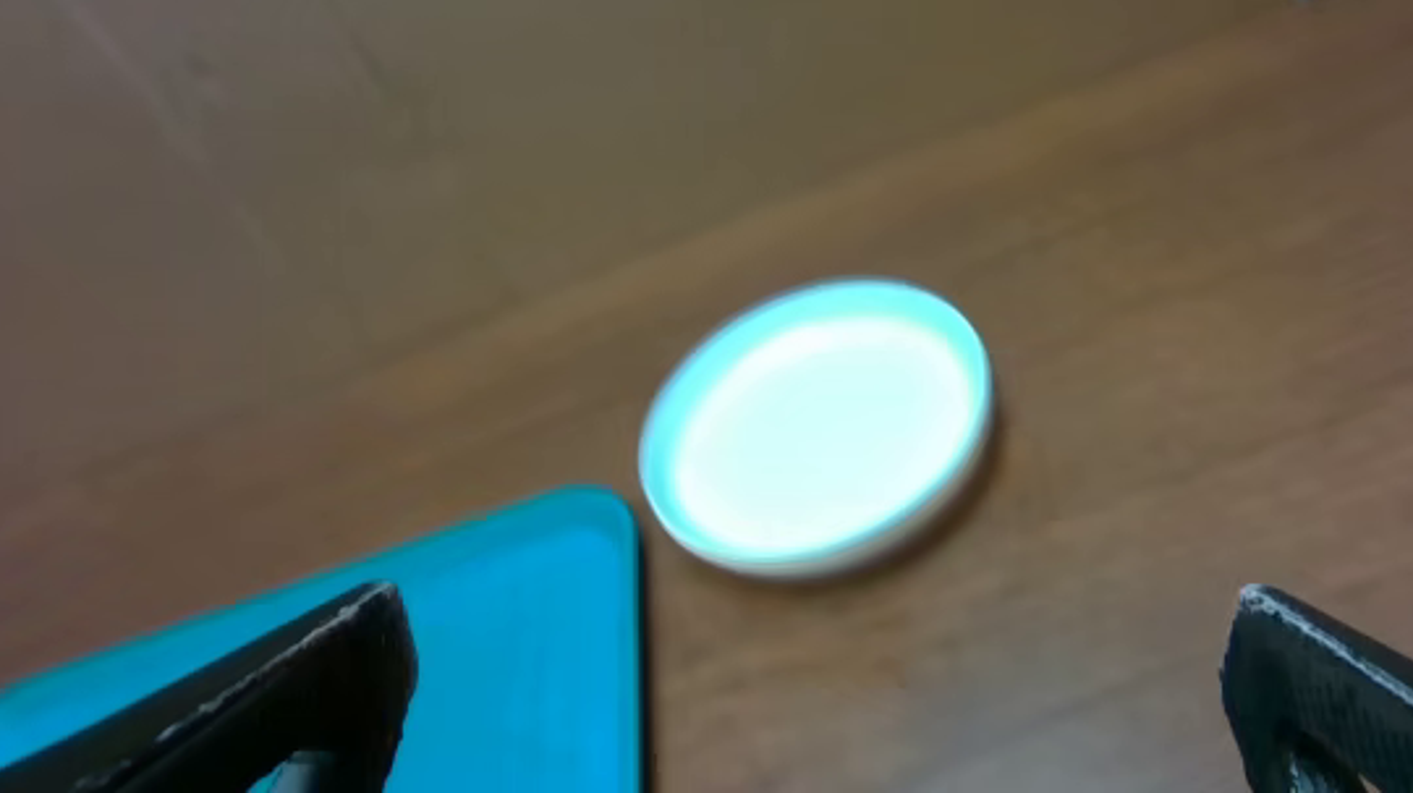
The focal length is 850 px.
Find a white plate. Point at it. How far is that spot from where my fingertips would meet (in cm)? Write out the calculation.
Where the fingertips would meet: at (812, 630), depth ≈ 9.5 cm
White plate: at (817, 417), depth ≈ 46.0 cm
Forward = object depth - fingertip depth = 46.0 - 9.5 = 36.5 cm
Right of the fingertips ≈ 0.2 cm
Down from the fingertips ≈ 1.8 cm
Straight-line distance = √(forward² + right² + down²) = √(36.5² + 0.2² + 1.8²) = 36.5 cm
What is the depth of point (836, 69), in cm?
63.2
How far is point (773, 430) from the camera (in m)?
0.46
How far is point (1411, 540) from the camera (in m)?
0.32
